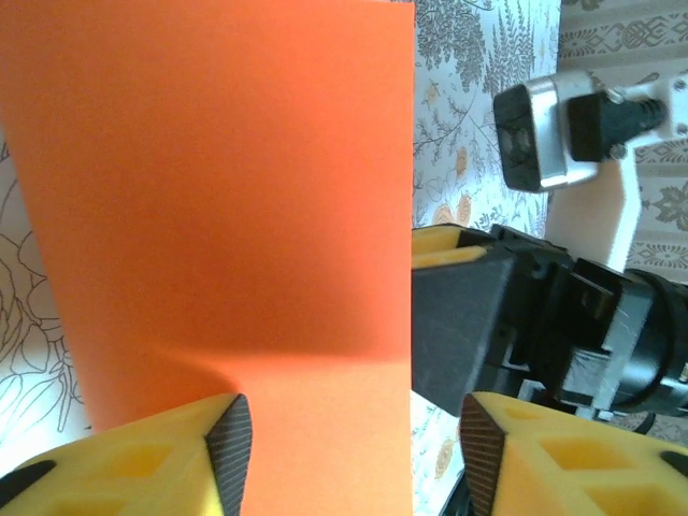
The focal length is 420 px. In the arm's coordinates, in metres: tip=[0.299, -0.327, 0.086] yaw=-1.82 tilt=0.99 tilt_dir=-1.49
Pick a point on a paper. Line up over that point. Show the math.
Paper: at (215, 194)
Spot straight below the gripper: (340, 406)
Gap right in the picture ≈ -0.021 m
Gap up in the picture ≈ 0.048 m
Picture right, in the arm's axes = (cos(yaw), sin(yaw)) = (cos(-1.82), sin(-1.82)) = (-0.247, -0.969)
Picture up, in the arm's axes = (-sin(yaw), cos(yaw)) = (0.969, -0.247)
Move = gap right · picture right + gap up · picture up = -0.021 · (-0.247, -0.969) + 0.048 · (0.969, -0.247) = (0.052, 0.008) m
New position = tip + move = (0.299, -0.327) + (0.052, 0.008) = (0.351, -0.319) m
Length of the move = √(0.052² + 0.008²) = 0.053 m
Already lined up (within 0.02 m)? 0.053 ≥ 0.02, so no
